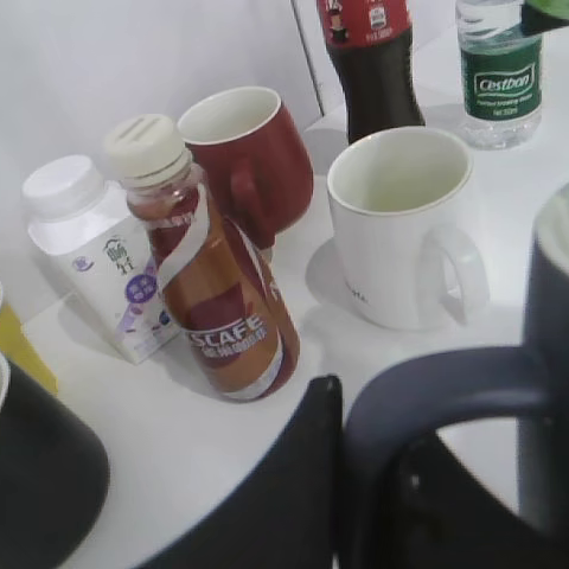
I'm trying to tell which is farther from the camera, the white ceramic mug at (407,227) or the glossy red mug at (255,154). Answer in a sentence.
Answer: The glossy red mug is further.
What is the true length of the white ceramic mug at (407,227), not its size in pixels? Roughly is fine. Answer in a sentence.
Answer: That's around 119 mm.
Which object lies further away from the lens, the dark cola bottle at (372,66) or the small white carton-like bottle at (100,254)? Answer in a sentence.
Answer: The dark cola bottle is deeper.
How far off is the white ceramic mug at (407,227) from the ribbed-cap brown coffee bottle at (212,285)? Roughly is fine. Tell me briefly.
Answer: Close to 99 mm.
